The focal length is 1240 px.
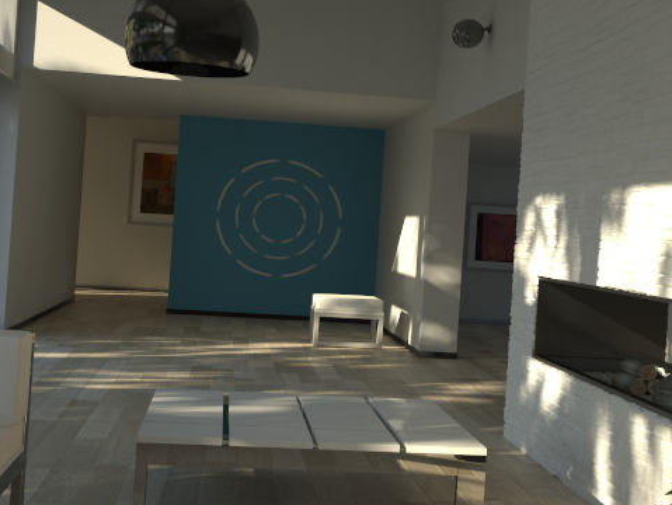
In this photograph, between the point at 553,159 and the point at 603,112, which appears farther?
the point at 553,159

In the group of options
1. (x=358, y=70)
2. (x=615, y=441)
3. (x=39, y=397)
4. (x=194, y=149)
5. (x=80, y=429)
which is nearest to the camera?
(x=615, y=441)

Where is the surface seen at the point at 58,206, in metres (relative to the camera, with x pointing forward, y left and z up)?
(13.05, 2.86, 0.48)

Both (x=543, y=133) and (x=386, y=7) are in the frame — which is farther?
(x=386, y=7)

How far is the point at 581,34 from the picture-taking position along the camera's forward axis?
557 centimetres

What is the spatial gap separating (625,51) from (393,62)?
18.8 feet

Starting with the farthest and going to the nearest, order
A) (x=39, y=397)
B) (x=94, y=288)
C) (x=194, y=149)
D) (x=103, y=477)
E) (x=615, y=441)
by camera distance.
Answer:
(x=94, y=288), (x=194, y=149), (x=39, y=397), (x=103, y=477), (x=615, y=441)

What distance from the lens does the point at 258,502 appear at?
4758 millimetres

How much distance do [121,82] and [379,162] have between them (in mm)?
3952

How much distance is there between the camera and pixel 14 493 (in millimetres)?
4197

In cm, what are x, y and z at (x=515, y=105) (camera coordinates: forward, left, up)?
(828, -121, 99)

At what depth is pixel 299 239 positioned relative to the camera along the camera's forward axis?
1395cm

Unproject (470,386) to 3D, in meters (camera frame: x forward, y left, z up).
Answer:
(8.77, -0.95, -0.94)

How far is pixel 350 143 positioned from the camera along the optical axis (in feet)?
45.9

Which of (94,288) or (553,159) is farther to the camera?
(94,288)

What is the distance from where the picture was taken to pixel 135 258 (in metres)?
17.6

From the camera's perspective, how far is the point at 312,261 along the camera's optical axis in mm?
13974

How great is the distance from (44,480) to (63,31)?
6.08 metres

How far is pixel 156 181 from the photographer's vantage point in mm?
17606

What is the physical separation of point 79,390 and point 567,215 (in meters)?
3.32

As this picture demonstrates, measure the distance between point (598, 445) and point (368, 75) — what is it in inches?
238

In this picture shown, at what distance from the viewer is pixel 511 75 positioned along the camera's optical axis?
7696mm

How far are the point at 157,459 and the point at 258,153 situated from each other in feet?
32.0
